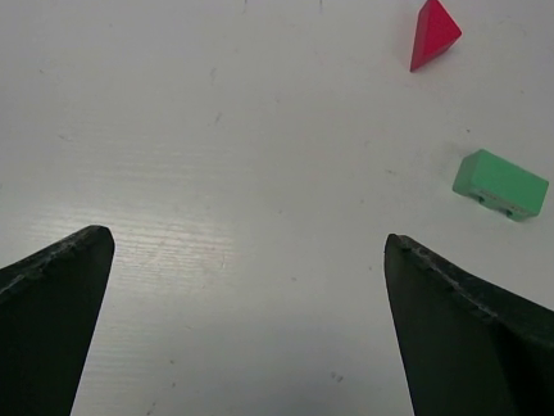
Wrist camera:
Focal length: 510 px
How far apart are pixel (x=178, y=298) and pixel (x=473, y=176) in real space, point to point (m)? Estimated: 0.235 m.
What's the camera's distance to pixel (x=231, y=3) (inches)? Approximately 16.0 in.
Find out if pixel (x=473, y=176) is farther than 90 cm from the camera no
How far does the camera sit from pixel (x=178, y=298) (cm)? 36.2 cm, roughly.
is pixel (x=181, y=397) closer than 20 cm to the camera no
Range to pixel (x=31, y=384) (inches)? About 4.0 in from the camera.
